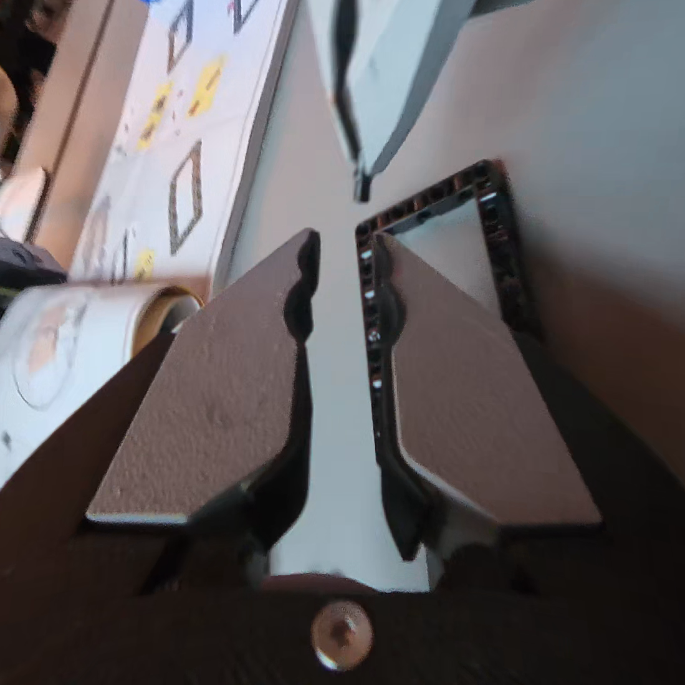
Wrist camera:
1. So how far away from us is point (483, 246) in this picture? In centimetres, please.
Point (483, 246) sits 15.6cm from the camera.
2. Checking: how far is point (649, 89) from point (655, 470)? In centimetres, please.
The distance of point (649, 89) from point (655, 470) is about 11.4cm.
3. What's the depth of point (520, 114) in this frame? In centimetres, please.
Point (520, 114) sits 15.6cm from the camera.
4. Point (655, 470) is less than 10cm from camera, true? Yes or no?
yes
5. What is the distance between the camera and point (649, 89)? In centimetres, please.
As far as I can tell, point (649, 89) is 13.1cm from the camera.
6. What's the camera depth reading for point (416, 110)? In centimetres, please.
Looking through the camera, point (416, 110) is about 11.9cm away.
